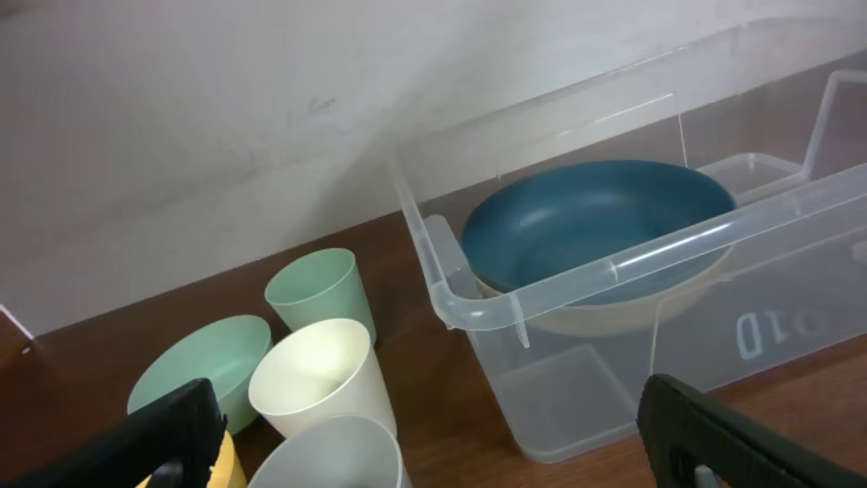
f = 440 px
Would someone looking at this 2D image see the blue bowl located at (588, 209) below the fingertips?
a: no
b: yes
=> a
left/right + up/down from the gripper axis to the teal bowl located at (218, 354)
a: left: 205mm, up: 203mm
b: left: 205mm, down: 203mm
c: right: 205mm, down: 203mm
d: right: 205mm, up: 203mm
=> b
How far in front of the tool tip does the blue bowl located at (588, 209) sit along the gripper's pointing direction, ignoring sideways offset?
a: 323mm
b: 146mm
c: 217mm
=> a
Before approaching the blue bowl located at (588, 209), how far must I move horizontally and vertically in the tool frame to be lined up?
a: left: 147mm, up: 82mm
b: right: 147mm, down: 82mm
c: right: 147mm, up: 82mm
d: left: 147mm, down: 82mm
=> b
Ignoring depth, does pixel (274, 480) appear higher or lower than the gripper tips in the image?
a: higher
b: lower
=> b
